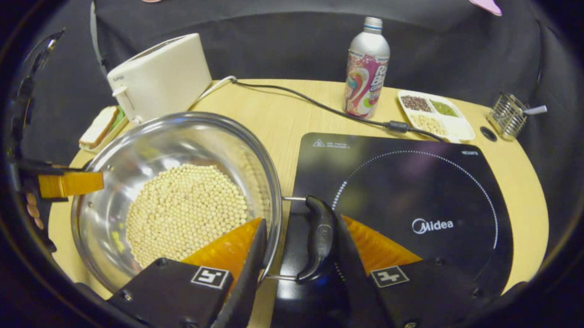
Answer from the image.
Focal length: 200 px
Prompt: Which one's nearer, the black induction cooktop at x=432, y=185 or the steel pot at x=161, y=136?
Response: The black induction cooktop is closest.

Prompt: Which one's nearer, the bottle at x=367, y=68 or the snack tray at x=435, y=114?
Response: The bottle is closest.

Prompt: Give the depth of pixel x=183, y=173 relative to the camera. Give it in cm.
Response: 23.1 cm or so.

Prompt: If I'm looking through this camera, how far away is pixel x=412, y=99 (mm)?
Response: Approximately 353 mm.

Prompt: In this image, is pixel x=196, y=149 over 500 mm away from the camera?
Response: no

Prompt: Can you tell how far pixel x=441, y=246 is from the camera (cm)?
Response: 12.6 cm.

